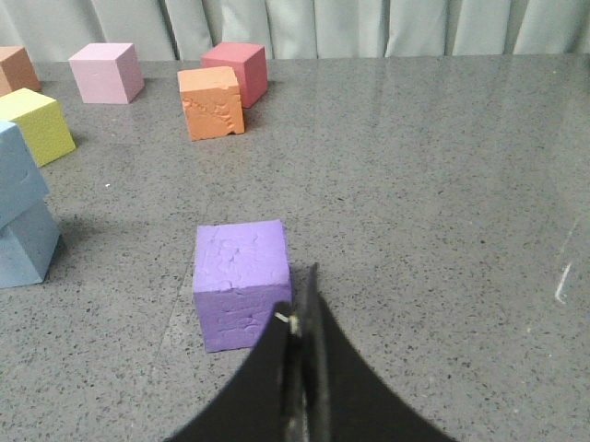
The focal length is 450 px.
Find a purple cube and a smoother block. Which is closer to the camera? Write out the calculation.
Purple cube: at (242, 276), depth ≈ 27.4 cm
Smoother block: at (105, 68), depth ≈ 57.5 cm
Comparison: 27.4 < 57.5
Closer to the camera: purple cube
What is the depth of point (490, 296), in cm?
33.0
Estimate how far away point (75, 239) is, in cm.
39.7
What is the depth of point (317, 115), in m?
0.560
